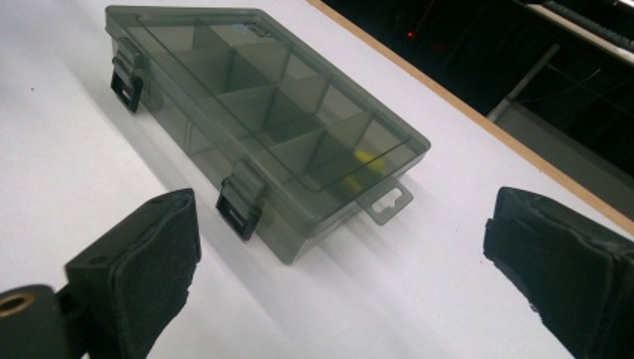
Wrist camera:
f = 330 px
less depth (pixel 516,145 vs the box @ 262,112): The box @ 262,112
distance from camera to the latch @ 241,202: 163 millimetres
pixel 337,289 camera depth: 180 millimetres
